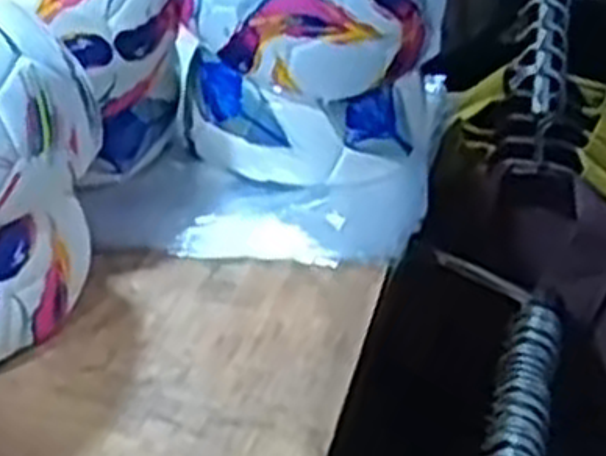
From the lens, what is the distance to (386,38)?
2.876ft

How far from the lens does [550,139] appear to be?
1.071 m

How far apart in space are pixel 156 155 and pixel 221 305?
212 mm

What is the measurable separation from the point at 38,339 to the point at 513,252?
1.550 feet

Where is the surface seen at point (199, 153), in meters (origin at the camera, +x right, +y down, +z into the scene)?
(-0.090, -0.064, 1.005)

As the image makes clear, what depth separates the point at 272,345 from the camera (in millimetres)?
799

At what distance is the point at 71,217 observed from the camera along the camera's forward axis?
831 millimetres

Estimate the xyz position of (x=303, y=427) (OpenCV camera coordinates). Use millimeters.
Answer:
(0, 122, 729)

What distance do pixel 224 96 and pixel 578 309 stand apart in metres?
0.404

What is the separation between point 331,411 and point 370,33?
293 mm

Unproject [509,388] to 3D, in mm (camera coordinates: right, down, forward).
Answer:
(170, 131, 976)

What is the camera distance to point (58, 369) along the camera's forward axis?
79.3 cm

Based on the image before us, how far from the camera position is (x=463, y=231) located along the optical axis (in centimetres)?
108.8

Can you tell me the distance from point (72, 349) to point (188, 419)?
0.385ft

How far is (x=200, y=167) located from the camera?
1.001 metres

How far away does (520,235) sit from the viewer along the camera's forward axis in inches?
42.78

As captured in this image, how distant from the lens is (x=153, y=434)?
2.410 ft

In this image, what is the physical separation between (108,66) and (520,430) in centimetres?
43.0
